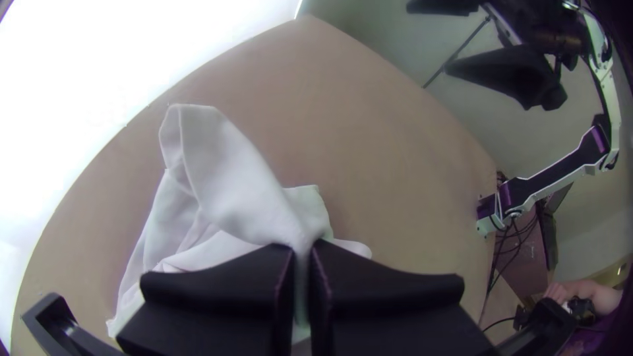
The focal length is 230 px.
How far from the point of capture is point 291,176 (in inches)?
12.24

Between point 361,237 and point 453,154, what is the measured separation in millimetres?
359

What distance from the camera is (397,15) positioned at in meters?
0.92

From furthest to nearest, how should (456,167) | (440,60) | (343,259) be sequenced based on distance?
(440,60) → (456,167) → (343,259)

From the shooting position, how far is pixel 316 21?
51.8cm

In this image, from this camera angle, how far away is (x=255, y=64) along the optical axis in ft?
1.24

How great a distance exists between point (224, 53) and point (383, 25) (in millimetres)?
1113

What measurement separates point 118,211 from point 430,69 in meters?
1.35

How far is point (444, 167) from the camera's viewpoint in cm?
42.6

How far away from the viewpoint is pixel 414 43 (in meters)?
0.95

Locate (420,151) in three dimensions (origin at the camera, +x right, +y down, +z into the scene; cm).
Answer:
(24.5, -6.3, 41.8)

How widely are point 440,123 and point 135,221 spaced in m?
0.66

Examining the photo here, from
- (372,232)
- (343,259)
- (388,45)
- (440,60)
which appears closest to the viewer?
(343,259)

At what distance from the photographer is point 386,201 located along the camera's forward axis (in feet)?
1.12

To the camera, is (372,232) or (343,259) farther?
(372,232)

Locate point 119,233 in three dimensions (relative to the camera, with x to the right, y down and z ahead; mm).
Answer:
(-225, 63, 212)

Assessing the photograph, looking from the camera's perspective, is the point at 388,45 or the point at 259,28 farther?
the point at 388,45

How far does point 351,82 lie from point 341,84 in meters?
0.03

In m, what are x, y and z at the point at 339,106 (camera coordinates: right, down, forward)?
(0.071, -0.138, 0.394)

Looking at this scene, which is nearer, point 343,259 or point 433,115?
point 343,259

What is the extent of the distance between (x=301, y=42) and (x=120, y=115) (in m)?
0.48

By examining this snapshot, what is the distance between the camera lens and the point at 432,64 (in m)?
0.93

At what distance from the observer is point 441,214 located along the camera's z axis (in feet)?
1.22
